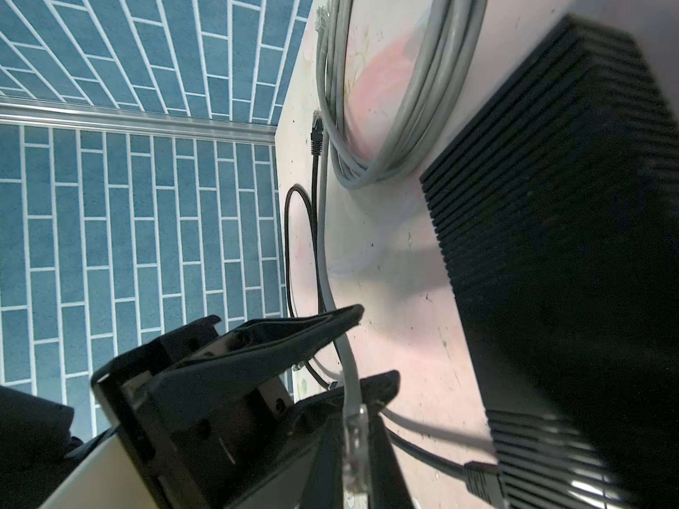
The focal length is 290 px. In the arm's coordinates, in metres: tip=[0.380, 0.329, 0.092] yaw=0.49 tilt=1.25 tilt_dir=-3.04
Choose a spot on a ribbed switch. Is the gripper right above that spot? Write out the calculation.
Ribbed switch: pixel (576, 264)
Spot straight below the gripper: (463, 401)
Error right in the picture ≈ 0.036 m
Error up in the picture ≈ 0.053 m
Picture right, in the arm's axes = (cos(yaw), sin(yaw)) = (cos(0.49), sin(0.49)) = (0.882, 0.471)
Picture up, in the arm's axes = (-sin(yaw), cos(yaw)) = (-0.471, 0.882)
Move = error right × picture right + error up × picture up = 0.036 × (0.882, 0.471) + 0.053 × (-0.471, 0.882) = (0.007, 0.064) m
New position = tip + move = (0.380, 0.329) + (0.007, 0.064) = (0.387, 0.393) m
Distance to move = √(0.007² + 0.064²) = 0.064 m
Lined up (within 0.02 m)? 0.064 ≥ 0.02, so no
